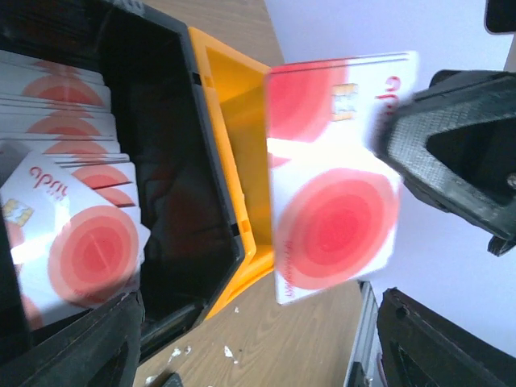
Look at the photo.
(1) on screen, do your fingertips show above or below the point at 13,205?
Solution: In the picture, the fingertips are below the point at 13,205.
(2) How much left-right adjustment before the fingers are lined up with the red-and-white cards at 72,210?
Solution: My estimate is 9.4 centimeters left.
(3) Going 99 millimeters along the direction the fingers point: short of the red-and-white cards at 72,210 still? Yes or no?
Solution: no
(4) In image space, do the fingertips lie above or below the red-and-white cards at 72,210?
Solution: In the picture, the fingertips are below the red-and-white cards at 72,210.
